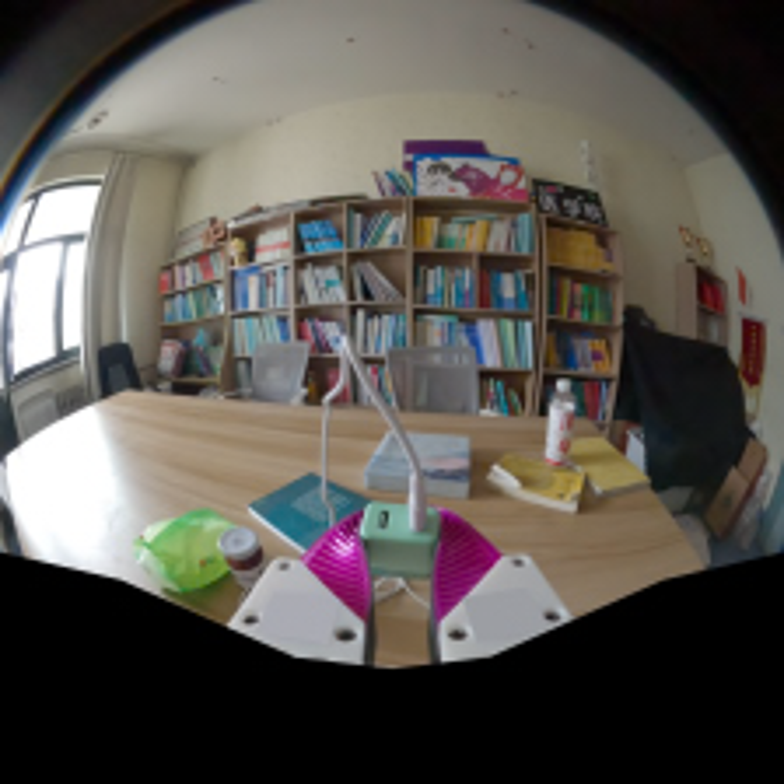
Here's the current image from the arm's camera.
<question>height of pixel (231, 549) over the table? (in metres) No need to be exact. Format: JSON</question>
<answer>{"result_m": 0.09}</answer>
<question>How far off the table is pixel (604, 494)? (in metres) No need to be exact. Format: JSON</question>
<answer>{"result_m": 0.00}</answer>
